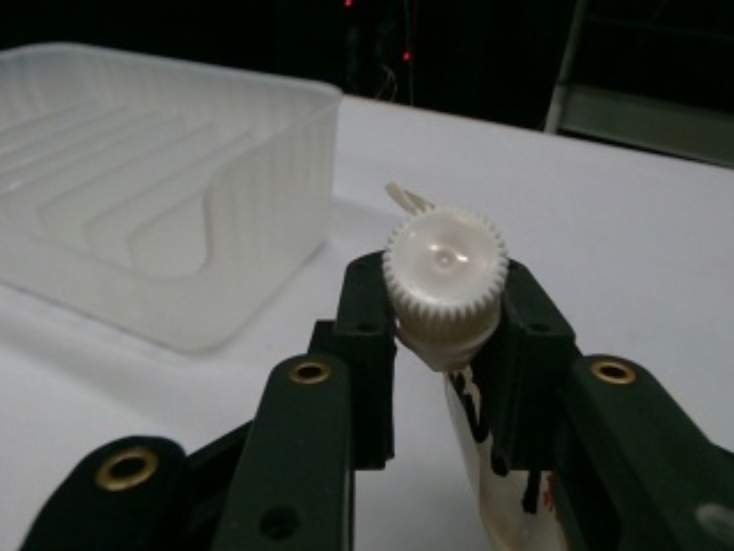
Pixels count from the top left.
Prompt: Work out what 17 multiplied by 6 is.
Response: 17 multiplied by 6 is 102.

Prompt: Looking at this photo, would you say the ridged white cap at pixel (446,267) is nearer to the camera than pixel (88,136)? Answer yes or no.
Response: yes

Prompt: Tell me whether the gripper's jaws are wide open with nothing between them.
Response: No, the jaws are closed around an object with a white top.

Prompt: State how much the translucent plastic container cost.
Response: I can't tell what the container cost from a photo.

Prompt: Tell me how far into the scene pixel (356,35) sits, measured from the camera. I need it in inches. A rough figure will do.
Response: Its depth is about 72 in.

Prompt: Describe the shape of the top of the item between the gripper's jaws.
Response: Round, with a ridged edge.

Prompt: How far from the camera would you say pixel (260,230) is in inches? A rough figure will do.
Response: Estimated at 9 in.

